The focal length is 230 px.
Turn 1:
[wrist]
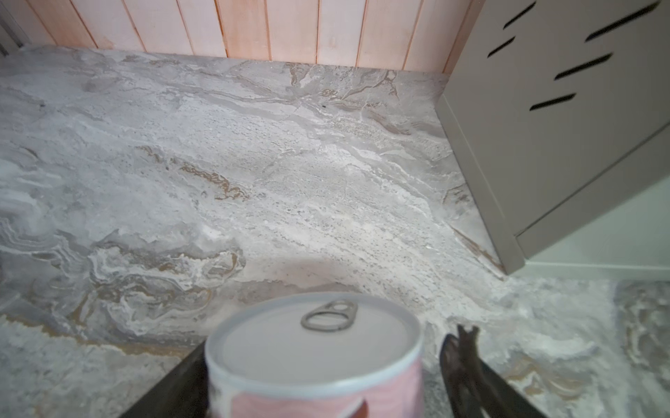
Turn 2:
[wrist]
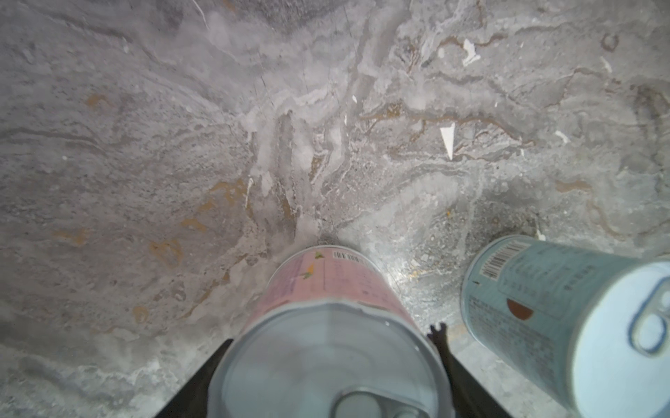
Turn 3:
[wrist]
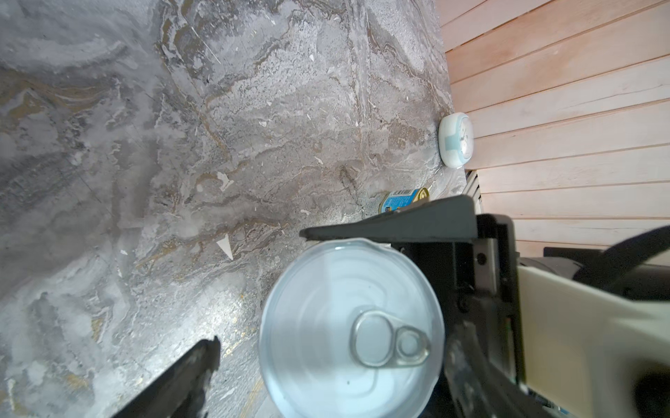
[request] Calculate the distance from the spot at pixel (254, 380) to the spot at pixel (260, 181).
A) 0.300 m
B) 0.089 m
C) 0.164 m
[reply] C
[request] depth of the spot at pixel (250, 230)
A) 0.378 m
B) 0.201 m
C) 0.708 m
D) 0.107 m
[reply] B
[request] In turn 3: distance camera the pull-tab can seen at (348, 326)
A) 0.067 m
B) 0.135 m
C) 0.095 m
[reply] C
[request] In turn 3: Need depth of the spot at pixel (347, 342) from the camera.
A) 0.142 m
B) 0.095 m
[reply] B
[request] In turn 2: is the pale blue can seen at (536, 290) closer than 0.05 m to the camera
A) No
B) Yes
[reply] A
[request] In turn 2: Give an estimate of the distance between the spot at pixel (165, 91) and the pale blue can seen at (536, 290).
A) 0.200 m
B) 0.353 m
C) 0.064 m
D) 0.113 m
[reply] A
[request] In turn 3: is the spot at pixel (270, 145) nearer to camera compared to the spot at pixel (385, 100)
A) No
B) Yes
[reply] B
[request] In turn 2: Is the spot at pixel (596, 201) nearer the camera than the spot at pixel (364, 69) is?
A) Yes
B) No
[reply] B
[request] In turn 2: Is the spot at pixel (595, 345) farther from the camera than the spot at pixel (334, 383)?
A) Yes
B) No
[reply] A
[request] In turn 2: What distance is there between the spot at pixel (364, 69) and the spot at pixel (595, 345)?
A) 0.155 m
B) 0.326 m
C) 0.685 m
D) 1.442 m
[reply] A
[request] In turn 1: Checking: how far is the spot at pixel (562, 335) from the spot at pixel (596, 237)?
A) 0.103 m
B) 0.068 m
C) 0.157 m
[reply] B
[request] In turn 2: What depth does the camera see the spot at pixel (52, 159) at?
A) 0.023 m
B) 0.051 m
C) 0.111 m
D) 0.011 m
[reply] C
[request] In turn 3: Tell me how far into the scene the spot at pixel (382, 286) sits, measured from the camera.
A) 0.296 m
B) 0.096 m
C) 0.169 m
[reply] B
